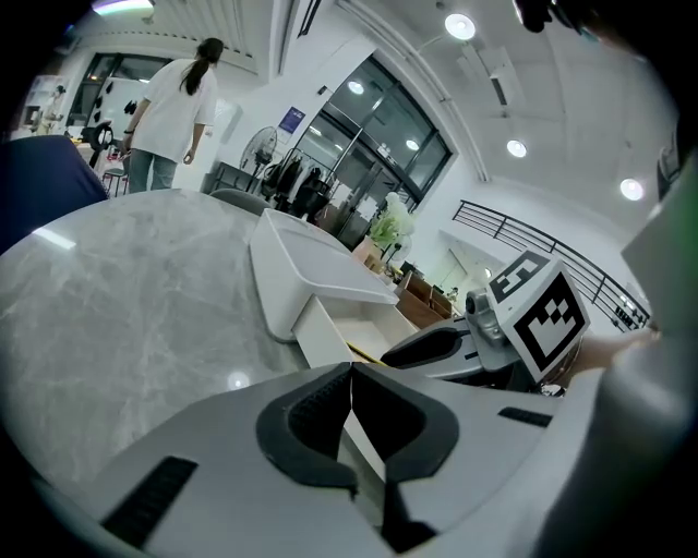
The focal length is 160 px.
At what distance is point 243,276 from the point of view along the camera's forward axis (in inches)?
8.84

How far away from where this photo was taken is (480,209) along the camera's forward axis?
397.0 cm

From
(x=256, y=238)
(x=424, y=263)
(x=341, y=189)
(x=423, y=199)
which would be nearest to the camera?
(x=256, y=238)

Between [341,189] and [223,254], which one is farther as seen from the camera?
[341,189]

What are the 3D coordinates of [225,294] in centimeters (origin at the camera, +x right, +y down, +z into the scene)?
(-15.2, 1.8, 17.6)

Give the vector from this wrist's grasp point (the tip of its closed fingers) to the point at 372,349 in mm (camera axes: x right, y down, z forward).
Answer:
(29, 50, 124)

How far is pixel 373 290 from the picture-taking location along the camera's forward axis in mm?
239

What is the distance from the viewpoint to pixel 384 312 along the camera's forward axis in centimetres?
28.2

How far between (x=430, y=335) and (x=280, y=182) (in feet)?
10.87

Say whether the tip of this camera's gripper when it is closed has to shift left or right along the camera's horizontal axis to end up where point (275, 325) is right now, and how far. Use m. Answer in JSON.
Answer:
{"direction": "left", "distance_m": 0.085}

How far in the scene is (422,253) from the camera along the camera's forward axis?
4.93 metres

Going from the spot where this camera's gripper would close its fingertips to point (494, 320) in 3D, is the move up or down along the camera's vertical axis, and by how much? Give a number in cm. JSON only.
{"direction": "up", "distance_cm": 1.9}

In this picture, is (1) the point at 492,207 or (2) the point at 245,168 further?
(1) the point at 492,207

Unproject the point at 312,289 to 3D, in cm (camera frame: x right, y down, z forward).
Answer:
(-3.2, 0.8, 14.9)

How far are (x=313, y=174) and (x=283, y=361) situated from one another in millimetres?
3272

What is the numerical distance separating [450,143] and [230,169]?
5.42 meters

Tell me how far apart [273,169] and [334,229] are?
1929mm

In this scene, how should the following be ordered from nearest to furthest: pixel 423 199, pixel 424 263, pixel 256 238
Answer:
pixel 256 238
pixel 423 199
pixel 424 263

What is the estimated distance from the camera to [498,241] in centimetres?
341.9

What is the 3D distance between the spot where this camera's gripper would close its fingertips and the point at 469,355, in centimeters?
9.6

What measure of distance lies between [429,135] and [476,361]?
557.9 cm

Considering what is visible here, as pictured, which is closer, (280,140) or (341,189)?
(280,140)

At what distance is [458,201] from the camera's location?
4401mm

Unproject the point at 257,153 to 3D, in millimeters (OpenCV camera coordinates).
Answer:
(-1141, -1627, 1627)

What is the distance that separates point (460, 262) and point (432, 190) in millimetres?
2615

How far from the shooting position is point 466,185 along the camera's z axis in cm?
418.9

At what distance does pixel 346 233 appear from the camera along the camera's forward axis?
13.433 ft
